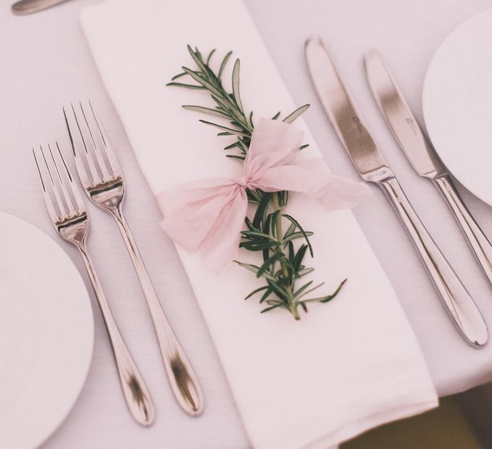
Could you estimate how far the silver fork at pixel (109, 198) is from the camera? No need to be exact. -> Around 46 cm
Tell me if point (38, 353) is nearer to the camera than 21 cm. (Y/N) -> N
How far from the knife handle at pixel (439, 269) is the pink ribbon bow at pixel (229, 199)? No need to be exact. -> Around 13 cm
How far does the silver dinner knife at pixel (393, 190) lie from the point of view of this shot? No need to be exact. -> Around 46 cm
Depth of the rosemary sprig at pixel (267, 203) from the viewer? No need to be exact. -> Around 43 cm
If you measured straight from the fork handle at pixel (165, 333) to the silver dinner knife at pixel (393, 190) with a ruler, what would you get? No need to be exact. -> Around 17 cm
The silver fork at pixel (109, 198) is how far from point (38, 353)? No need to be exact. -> Around 11 cm
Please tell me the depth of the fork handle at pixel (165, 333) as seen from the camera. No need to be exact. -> Around 42 cm
